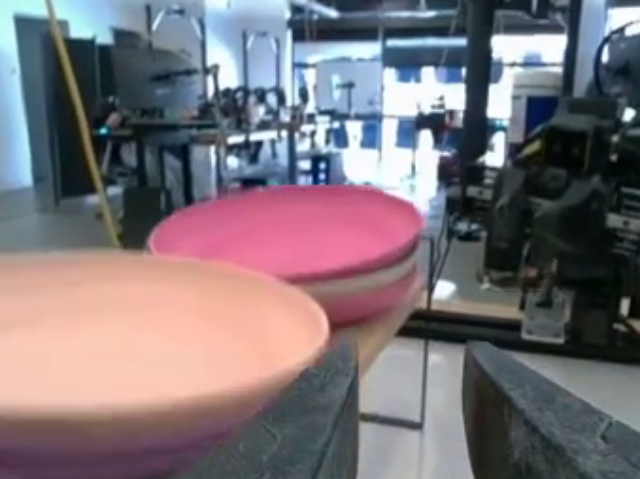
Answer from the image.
Is it more than 0.8 m from the camera to the point at [365, 363]? Write 1 for yes and 0 for no. Answer: 0
Range to the point at [370, 121] in m? Roughly is fine. Number only. Answer: 4.9
Compare the point at [27, 100] with the point at [51, 234]: which one is closer to the camera? Answer: point at [51, 234]
